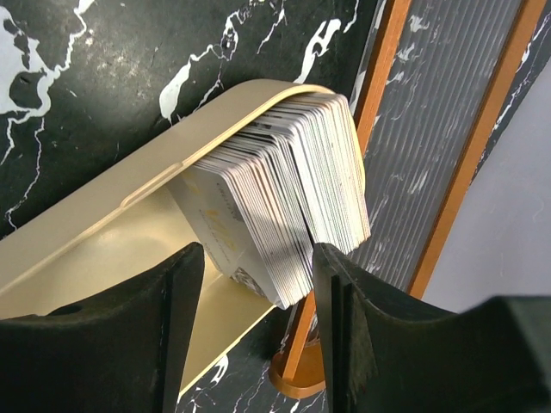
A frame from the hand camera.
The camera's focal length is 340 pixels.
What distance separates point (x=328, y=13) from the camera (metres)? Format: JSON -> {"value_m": 0.184}
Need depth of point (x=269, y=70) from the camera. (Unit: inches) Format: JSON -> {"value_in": 6.9}
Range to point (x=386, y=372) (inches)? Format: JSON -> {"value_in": 2.4}
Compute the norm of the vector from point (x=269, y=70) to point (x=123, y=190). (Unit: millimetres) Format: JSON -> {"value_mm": 101}
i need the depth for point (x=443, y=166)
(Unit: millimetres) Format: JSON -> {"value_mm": 319}
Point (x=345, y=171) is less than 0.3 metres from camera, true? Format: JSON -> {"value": true}
